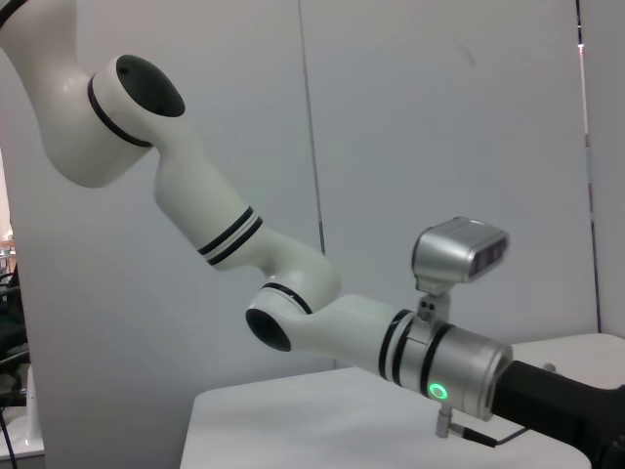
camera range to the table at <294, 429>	68.2 cm
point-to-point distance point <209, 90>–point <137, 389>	42.6 cm
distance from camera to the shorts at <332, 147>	Not in frame
